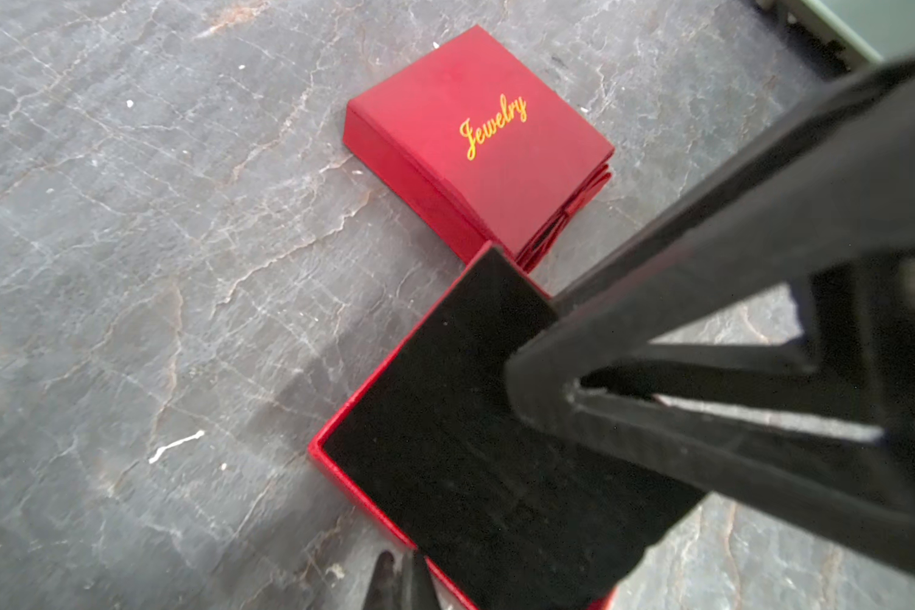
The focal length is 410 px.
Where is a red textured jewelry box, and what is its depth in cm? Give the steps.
Position in the image: (473, 140)
Endpoints: (400, 71), (563, 227)
Size in pixels = sqrt((563 - 400)**2 + (227 - 71)**2) = 226 px
Actual size ~ 8.8 cm
Distance = focal length * actual size / size in pixels = 410 * 8.8 / 226 = 16.0 cm
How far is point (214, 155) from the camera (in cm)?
15.6
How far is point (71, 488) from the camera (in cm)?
11.1
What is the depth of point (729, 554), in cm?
15.1
